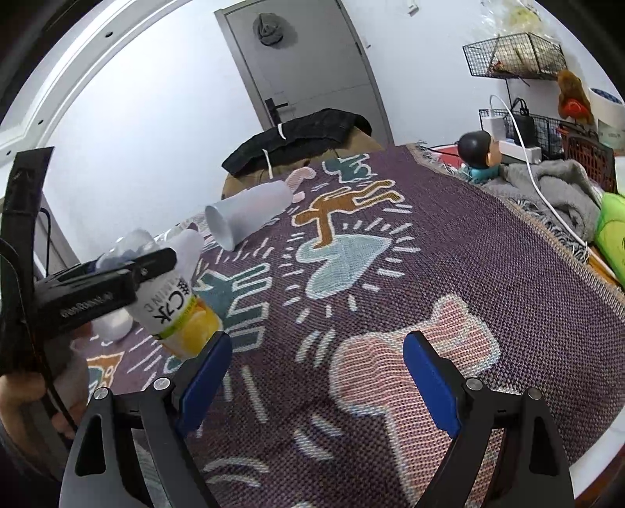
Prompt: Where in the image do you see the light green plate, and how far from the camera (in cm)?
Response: I can't answer that: there isn't a light green plate in the photo.

Prompt: What distance separates the rug near <488, 274> from the camera? (Unit: cm)
Response: 15.9 cm

